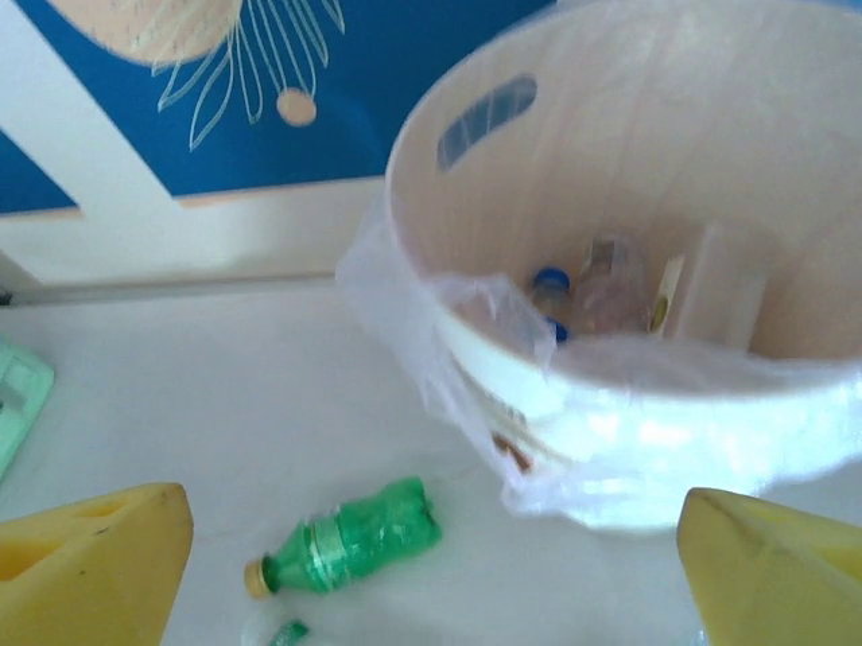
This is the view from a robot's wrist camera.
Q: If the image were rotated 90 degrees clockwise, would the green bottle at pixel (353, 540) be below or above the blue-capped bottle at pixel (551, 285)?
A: Above.
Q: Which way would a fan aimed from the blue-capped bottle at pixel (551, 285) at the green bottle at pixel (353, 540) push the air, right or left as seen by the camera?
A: Left.
